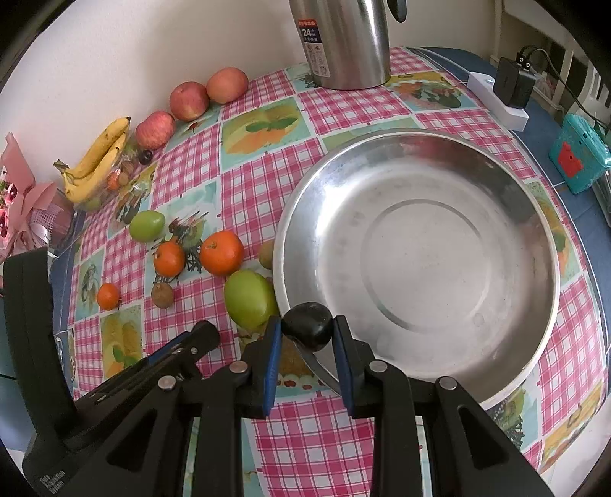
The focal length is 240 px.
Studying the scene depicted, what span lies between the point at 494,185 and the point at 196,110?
17.49 inches

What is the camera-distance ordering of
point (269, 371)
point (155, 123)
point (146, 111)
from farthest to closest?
point (146, 111)
point (155, 123)
point (269, 371)

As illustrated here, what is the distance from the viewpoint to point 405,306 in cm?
16.0

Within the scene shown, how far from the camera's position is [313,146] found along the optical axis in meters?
0.232

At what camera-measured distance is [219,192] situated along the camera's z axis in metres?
0.245

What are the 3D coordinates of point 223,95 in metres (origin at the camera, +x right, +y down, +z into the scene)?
(-0.134, -0.278, 0.299)

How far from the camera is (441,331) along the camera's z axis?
0.146 meters

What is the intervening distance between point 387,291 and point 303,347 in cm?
8.4

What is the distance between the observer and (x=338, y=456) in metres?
0.129

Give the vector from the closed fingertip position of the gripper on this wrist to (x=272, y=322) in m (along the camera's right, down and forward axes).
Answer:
(-0.017, -0.007, -0.017)

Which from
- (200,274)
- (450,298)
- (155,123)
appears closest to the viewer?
(450,298)

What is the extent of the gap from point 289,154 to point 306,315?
7.52 inches

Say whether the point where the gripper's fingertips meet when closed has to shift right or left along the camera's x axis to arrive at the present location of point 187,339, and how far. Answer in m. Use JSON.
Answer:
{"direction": "left", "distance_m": 0.082}

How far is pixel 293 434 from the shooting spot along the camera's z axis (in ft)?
0.478

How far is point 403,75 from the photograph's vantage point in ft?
0.831

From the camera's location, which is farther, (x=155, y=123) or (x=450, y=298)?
(x=155, y=123)

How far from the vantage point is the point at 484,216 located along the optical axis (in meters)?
0.161

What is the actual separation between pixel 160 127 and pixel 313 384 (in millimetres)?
442

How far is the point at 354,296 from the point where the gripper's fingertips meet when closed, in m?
0.057

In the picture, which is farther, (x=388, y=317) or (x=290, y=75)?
(x=290, y=75)

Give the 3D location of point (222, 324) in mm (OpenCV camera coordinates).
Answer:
(-72, 54, 192)

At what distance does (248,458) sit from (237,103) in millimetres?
472

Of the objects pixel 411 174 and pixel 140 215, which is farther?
pixel 140 215

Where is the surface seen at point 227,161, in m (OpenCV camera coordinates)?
(-0.096, -0.124, 0.258)

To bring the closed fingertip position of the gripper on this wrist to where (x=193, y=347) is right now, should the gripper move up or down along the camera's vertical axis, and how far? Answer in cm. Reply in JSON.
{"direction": "down", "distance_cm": 2.2}

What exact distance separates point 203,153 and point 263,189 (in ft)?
0.437

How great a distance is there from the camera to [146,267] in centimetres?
24.1
